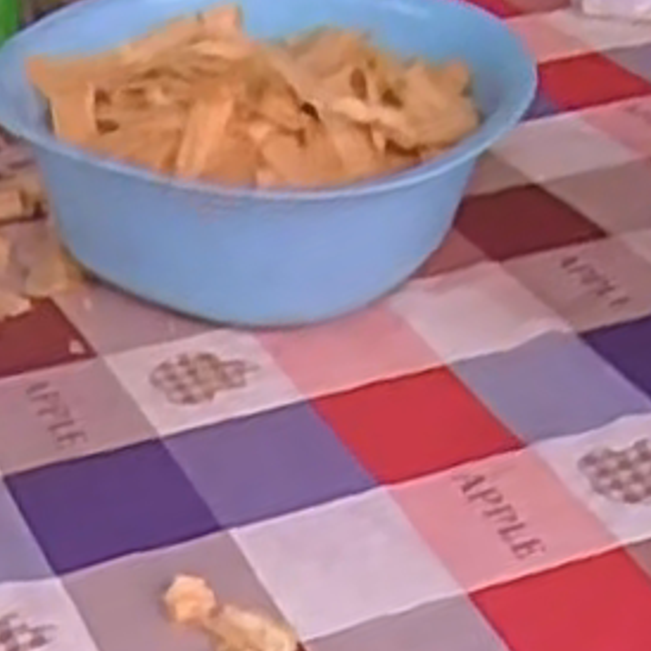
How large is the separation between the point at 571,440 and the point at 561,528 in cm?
5.6

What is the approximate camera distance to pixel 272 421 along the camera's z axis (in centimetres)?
73.9

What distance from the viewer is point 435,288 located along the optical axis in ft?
2.747

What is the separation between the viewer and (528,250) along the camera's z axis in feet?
2.879

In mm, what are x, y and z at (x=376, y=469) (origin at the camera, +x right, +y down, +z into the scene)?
(23, 65, 709)

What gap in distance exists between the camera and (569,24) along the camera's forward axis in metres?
1.138

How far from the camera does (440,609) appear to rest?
637 mm

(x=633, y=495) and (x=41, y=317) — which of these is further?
(x=41, y=317)

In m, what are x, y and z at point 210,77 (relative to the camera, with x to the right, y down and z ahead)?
(-0.062, -0.131, 0.838)

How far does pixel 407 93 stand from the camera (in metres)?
0.850

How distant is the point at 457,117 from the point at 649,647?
1.010 feet

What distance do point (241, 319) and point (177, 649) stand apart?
0.226 m

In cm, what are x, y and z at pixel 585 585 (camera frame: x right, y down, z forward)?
(10.8, 10.9, 65.7)

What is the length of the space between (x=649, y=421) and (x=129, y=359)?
251 millimetres

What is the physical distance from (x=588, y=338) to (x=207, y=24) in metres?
0.287

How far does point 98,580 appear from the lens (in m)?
0.635

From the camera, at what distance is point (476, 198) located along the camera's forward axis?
924mm

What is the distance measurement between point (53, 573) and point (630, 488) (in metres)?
0.260

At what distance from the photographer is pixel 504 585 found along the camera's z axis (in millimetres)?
652
